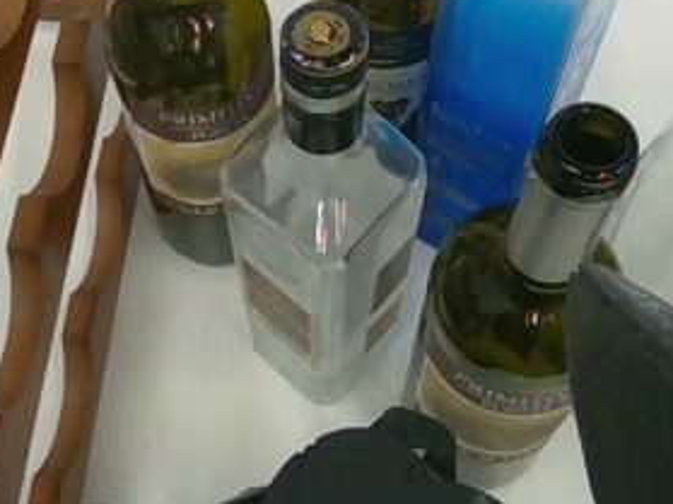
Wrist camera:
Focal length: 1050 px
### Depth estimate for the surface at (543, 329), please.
37.5 centimeters

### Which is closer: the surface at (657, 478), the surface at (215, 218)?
the surface at (657, 478)

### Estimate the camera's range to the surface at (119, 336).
58.2 centimeters

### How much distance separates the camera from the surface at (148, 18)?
42.5 centimeters

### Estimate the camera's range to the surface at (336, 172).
38.8 centimeters

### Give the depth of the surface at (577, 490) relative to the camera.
54.9 centimeters

